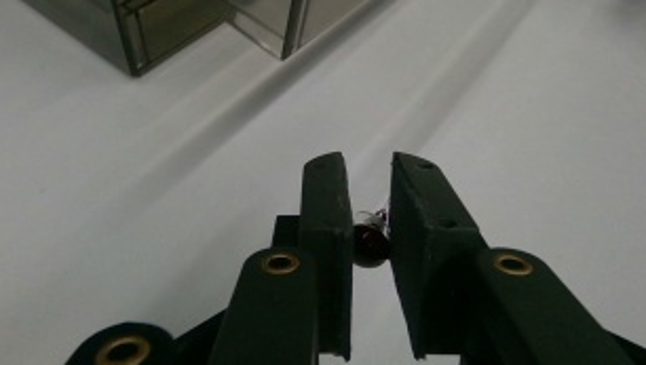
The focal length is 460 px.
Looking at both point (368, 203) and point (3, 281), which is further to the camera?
point (368, 203)

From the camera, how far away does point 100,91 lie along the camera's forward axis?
20.3 centimetres

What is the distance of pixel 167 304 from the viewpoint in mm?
160

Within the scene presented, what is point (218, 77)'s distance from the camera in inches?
8.61

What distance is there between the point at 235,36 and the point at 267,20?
11.3 cm

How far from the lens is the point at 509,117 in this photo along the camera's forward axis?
0.233 metres

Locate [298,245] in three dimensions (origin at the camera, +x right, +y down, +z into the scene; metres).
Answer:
(-0.004, 0.011, 0.078)

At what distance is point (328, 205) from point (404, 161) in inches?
0.89

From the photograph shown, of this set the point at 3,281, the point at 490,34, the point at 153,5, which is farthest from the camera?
the point at 490,34

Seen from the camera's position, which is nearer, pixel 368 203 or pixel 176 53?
pixel 368 203

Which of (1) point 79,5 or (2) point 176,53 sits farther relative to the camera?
(2) point 176,53

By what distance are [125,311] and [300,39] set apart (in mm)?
107

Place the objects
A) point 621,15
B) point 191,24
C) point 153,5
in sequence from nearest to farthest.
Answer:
point 153,5 → point 191,24 → point 621,15

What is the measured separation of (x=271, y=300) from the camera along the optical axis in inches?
2.50

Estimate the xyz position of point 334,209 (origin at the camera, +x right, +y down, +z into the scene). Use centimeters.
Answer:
(0.2, 0.5, 8.2)

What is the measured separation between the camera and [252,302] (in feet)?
0.207

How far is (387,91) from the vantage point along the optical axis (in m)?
0.231

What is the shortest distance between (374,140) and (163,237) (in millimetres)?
101

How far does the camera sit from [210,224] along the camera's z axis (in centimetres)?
17.8

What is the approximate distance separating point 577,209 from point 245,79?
6.54 inches

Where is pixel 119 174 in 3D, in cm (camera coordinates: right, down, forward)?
(-8.1, -0.3, 18.3)

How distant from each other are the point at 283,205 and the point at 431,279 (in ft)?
0.378

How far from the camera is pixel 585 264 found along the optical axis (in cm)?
19.3
